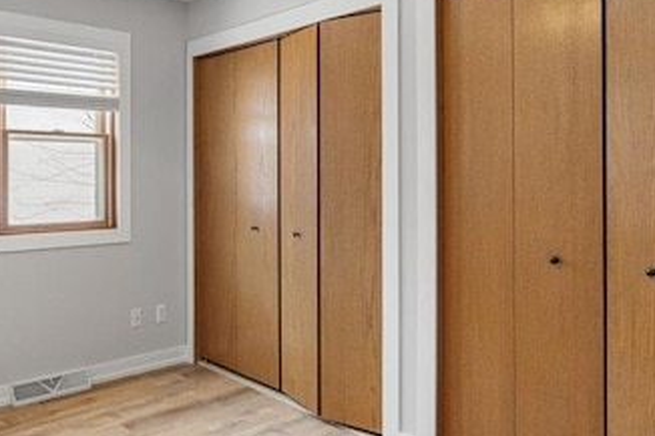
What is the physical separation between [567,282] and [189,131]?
2515 millimetres

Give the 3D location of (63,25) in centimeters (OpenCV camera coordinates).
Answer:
(-159, -117, 322)

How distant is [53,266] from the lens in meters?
3.29

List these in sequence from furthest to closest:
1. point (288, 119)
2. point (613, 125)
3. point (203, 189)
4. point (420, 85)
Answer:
point (203, 189) > point (288, 119) > point (420, 85) > point (613, 125)

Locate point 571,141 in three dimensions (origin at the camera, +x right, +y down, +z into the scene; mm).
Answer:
(884, -299, 2407)

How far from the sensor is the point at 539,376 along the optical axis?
256 centimetres

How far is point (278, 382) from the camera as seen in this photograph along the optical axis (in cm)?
356

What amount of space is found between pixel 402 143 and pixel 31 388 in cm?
247

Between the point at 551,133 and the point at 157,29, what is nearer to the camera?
the point at 551,133

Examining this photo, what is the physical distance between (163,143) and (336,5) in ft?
5.09

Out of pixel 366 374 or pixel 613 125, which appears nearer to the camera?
pixel 613 125

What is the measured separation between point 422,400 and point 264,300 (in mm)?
1165

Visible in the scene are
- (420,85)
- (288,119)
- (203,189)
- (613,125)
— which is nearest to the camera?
(613,125)

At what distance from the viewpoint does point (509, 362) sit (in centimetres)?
264

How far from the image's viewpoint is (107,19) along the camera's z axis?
3.46 meters

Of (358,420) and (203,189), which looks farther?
(203,189)

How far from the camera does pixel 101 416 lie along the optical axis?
305 cm

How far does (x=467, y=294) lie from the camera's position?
2.73m

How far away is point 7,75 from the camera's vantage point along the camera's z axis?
3.00 m

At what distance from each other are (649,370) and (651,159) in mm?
715

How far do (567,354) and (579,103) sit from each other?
947 mm

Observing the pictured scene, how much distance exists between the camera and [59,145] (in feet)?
11.0

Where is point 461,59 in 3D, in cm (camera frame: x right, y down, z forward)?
(56, -70, 266)
